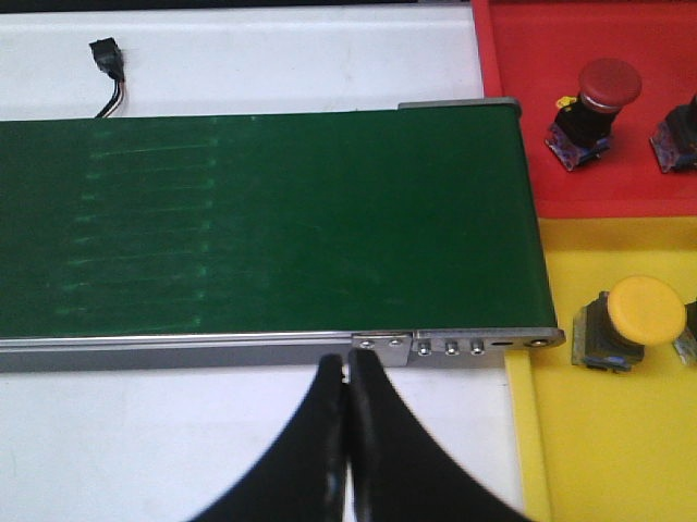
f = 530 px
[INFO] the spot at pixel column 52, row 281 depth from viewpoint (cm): 30.5
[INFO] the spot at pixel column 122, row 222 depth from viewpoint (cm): 32.0
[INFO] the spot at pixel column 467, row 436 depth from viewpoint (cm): 32.8
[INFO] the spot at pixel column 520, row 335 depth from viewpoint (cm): 28.4
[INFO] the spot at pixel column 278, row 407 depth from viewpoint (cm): 33.9
